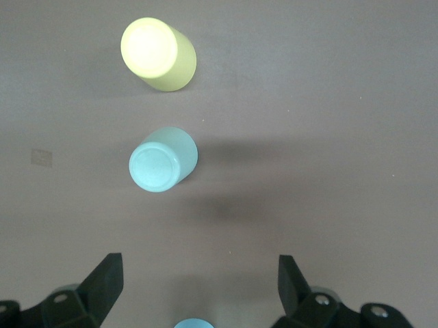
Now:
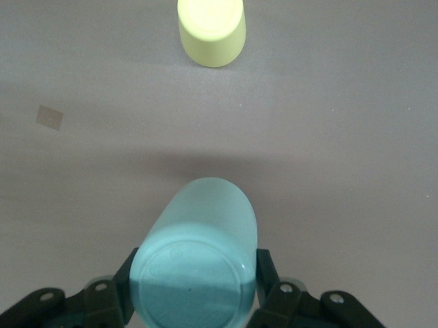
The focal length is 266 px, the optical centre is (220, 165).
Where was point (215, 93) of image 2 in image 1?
[179, 113]
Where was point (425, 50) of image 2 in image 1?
[364, 42]
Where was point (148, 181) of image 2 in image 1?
[135, 199]
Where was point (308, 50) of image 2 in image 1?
[255, 61]
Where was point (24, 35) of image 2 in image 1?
[7, 92]
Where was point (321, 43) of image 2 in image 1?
[266, 52]
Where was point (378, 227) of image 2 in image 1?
[350, 209]
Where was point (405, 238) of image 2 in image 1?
[378, 216]
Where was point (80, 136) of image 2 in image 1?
[70, 169]
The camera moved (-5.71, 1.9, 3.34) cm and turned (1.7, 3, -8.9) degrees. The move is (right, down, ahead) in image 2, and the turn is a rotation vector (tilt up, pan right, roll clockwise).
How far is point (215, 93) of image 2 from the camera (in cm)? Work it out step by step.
Match in image 1: (179, 113)
Lens distortion: small
Corrected for the turn = (179, 113) rotated by (-1.7, -3, 8.9) degrees = (173, 114)
Parallax in x = 173 - 215 = -42 px
Pixels from centre = 173 - 220 = -47 px
Depth = (focal length × move right - pixels from centre × move ahead) / parallax = (266 × (-5.71) - (-47) × 3.34) / (-42) = (-1518.86 - (-156.98)) / (-42) = -1361.88 / (-42) = 32.4 cm
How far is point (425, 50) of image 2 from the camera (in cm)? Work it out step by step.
Match in image 1: (364, 42)
Lens distortion: small
Corrected for the turn = (364, 42) rotated by (-1.7, -3, 8.9) degrees = (361, 76)
Parallax in x = 361 - 425 = -64 px
Pixels from centre = 361 - 220 = 141 px
Depth = (focal length × move right - pixels from centre × move ahead) / parallax = (266 × (-5.71) - 141 × 3.34) / (-64) = (-1518.86 - 470.94) / (-64) = -1989.8 / (-64) = 31.1 cm
